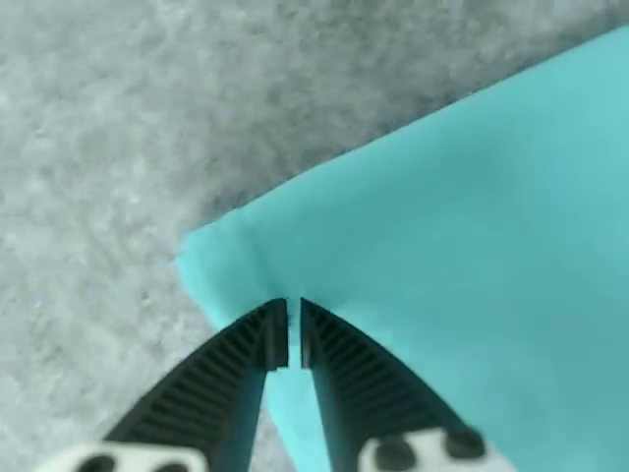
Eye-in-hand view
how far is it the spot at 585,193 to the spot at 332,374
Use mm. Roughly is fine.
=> 81 mm
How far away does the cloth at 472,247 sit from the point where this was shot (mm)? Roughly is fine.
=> 117 mm
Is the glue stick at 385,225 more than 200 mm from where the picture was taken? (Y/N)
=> This photo doesn't show any glue stick.
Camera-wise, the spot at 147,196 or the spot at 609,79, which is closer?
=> the spot at 609,79
